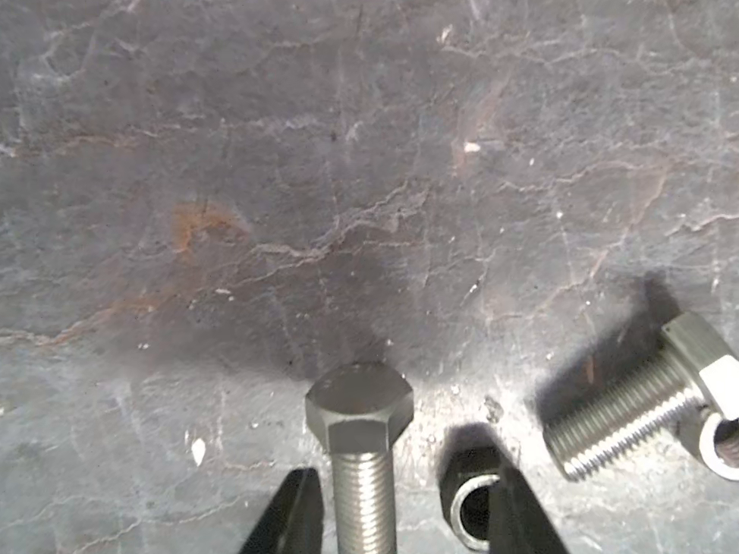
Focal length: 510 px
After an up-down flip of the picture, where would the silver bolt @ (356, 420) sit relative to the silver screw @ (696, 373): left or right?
left
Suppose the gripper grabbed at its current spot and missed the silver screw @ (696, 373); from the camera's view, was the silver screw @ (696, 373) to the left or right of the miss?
right
